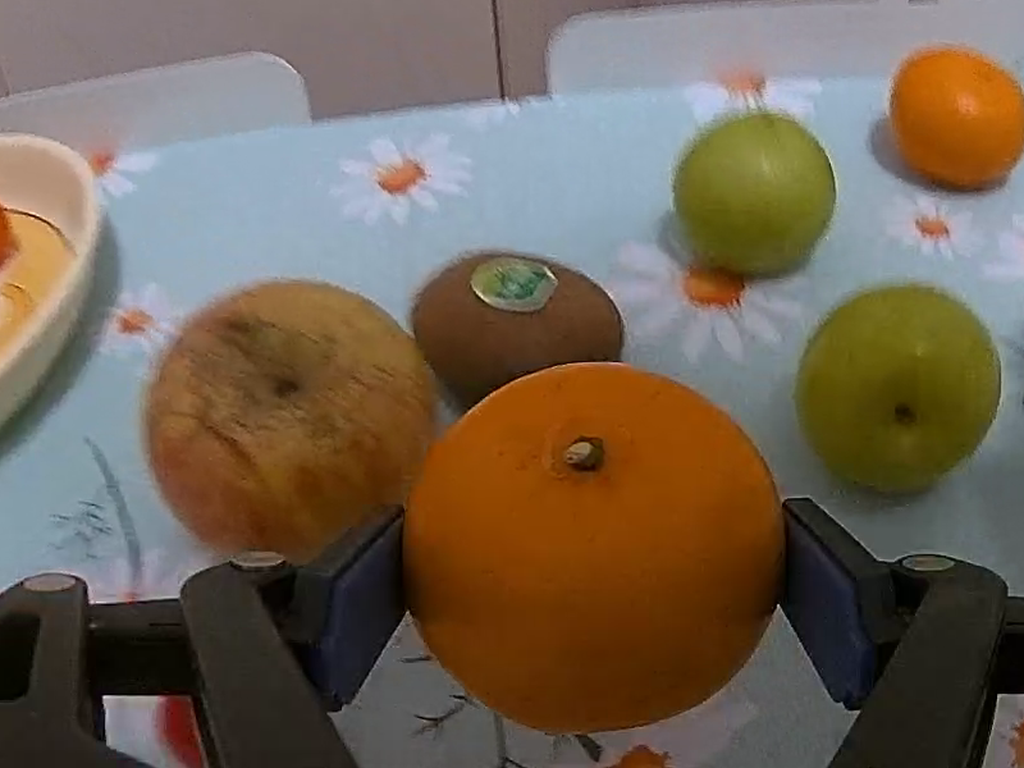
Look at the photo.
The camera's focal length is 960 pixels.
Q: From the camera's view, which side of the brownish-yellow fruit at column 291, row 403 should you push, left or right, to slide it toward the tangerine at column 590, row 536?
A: Left
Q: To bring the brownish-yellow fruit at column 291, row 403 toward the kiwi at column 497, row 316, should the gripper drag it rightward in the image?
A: Yes
